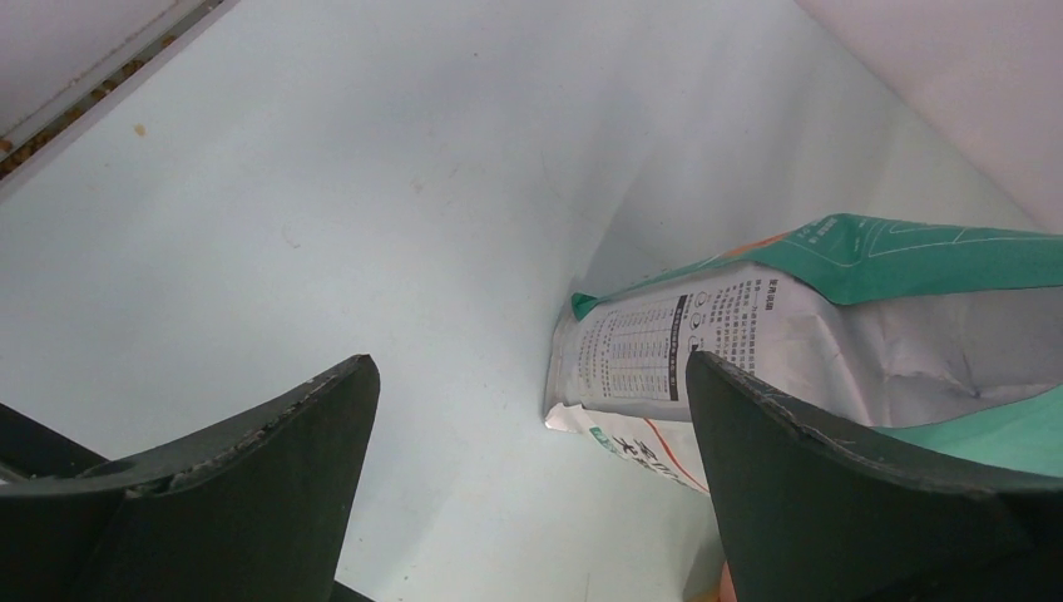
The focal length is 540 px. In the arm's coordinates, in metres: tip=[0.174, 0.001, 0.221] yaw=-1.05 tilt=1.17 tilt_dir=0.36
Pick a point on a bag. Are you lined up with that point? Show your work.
Bag: pixel (888, 316)
Going straight down, the gripper lands at: (410, 417)
Error right in the picture ~ 0.135 m
Error up in the picture ~ 0.025 m
Picture right, in the arm's axes = (cos(yaw), sin(yaw)) = (cos(-1.05), sin(-1.05)) = (0.498, -0.867)
Picture up, in the arm's axes = (-sin(yaw), cos(yaw)) = (0.867, 0.498)
Move = error right * picture right + error up * picture up = 0.135 * (0.498, -0.867) + 0.025 * (0.867, 0.498) = (0.089, -0.105) m
Target = tip + move = (0.174, 0.001) + (0.089, -0.105) = (0.263, -0.104) m
Length of the move = sqrt(0.089**2 + (-0.105)**2) = 0.138 m
Lined up (within 0.02 m)? 0.138 >= 0.02, so no
